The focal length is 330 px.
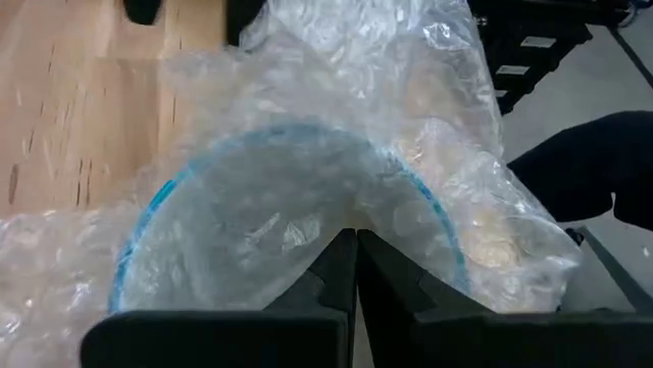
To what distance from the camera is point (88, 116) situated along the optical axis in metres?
0.20

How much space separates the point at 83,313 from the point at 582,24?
0.56 m

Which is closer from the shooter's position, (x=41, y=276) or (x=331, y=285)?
(x=331, y=285)

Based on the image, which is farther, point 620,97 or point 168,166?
point 620,97

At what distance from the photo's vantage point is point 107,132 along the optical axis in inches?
7.89

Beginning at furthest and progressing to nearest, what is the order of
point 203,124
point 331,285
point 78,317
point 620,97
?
1. point 620,97
2. point 203,124
3. point 78,317
4. point 331,285

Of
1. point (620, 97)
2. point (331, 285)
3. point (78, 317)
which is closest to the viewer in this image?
point (331, 285)

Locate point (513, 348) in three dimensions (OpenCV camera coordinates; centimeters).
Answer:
(2.0, 1.7, 3.5)

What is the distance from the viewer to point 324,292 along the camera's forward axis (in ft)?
0.21

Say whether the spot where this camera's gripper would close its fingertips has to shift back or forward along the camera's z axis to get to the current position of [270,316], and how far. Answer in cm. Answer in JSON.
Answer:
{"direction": "back", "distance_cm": 7.5}

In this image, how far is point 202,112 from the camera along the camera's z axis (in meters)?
0.22

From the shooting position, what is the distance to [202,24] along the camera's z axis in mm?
262

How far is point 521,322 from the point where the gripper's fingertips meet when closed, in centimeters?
7.6

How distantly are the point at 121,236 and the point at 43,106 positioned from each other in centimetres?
10.1

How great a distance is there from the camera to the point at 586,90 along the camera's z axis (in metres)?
1.50

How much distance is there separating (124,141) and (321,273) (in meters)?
0.18

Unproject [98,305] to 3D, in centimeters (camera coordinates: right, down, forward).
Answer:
(-11.1, 5.6, 15.7)

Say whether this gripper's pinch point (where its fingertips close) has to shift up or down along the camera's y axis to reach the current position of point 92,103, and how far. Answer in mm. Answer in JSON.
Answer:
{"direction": "up", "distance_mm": 72}

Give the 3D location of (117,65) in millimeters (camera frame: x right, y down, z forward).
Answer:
(-145, -84, 225)

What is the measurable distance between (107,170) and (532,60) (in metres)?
0.50

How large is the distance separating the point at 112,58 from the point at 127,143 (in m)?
0.07

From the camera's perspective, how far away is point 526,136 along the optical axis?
1.27m

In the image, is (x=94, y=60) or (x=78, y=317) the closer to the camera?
(x=78, y=317)

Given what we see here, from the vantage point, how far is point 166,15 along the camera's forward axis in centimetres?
25.7

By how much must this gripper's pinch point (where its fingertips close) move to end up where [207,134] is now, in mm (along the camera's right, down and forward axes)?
(-89, -53, 103)

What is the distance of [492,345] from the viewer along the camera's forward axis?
3.6cm

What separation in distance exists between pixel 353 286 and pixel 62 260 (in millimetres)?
166
